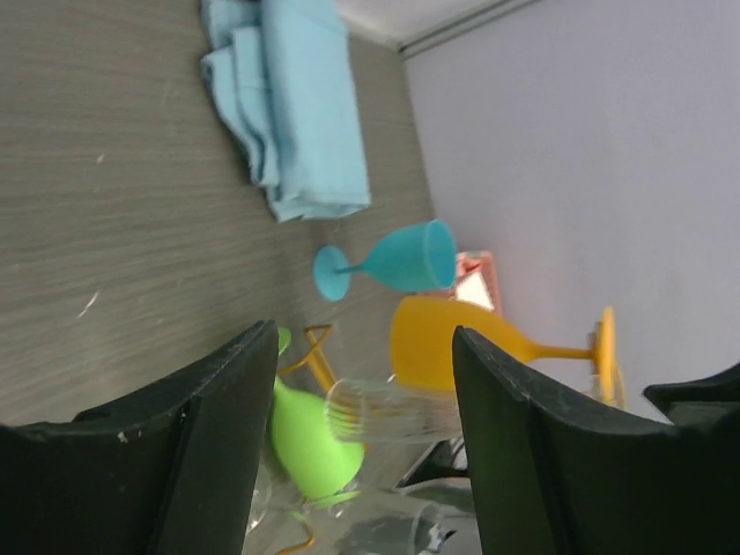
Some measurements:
How far is the blue cloth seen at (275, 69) from where the fingertips are?
Options: 44.8 cm | 81.8 cm | 24.5 cm
Answer: 44.8 cm
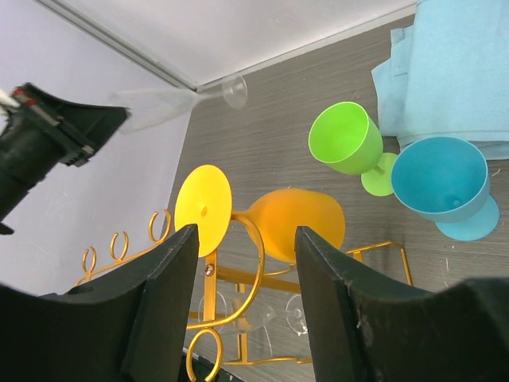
How far is the soft blue cloth seen at (442, 83) from where the fingertips are?
Options: 29.4 cm | 43.1 cm | 63.1 cm | 92.3 cm
Answer: 43.1 cm
